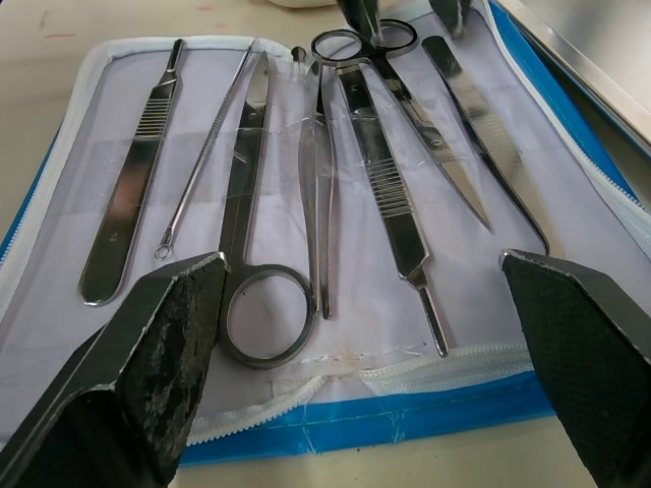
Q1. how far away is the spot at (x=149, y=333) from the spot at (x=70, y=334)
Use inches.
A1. Close to 1.9 inches.

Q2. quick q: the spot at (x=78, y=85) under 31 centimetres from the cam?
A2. Yes

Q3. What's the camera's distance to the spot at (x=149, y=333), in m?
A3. Estimated at 0.061 metres.

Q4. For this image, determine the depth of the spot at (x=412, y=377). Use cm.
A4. Roughly 8.9 centimetres from the viewpoint.

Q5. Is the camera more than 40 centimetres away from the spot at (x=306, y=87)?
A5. No

